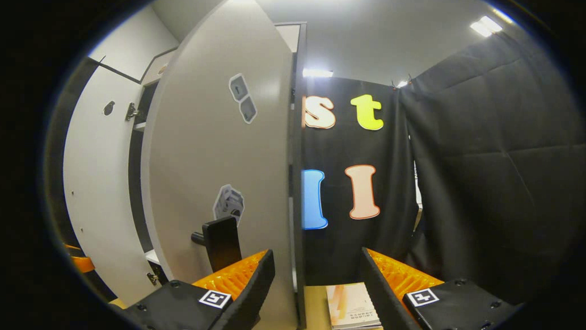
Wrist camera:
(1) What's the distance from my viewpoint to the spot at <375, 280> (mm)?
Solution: 87 mm
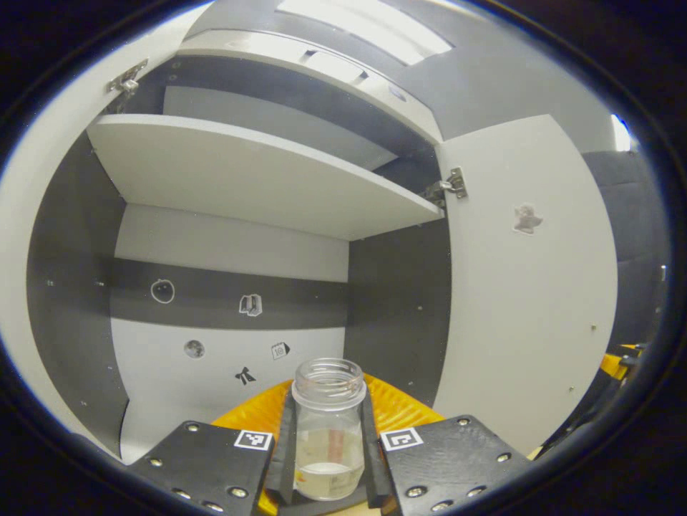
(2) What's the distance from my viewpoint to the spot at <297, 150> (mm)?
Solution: 208 mm
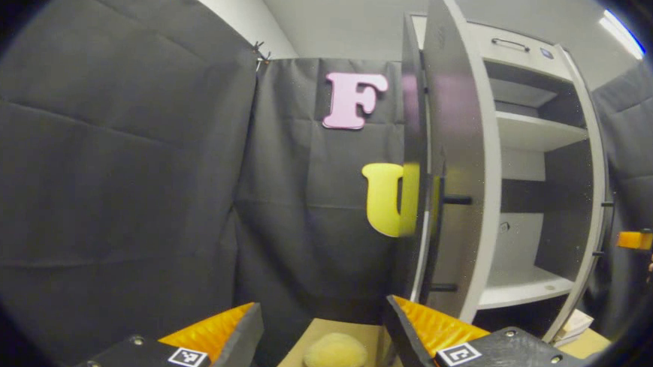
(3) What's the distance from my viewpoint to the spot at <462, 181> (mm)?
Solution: 237 mm
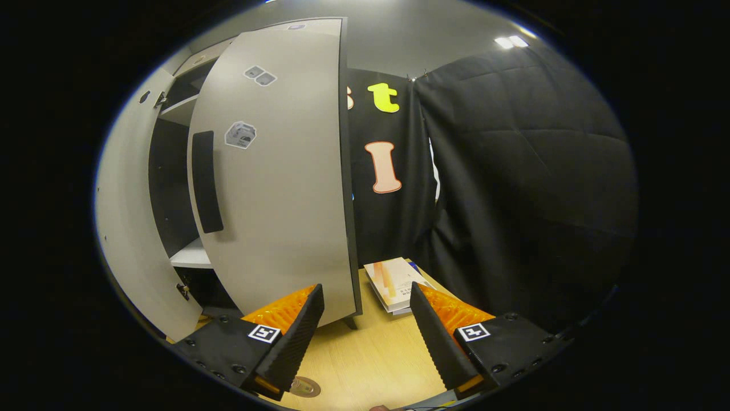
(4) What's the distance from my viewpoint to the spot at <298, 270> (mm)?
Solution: 300 mm
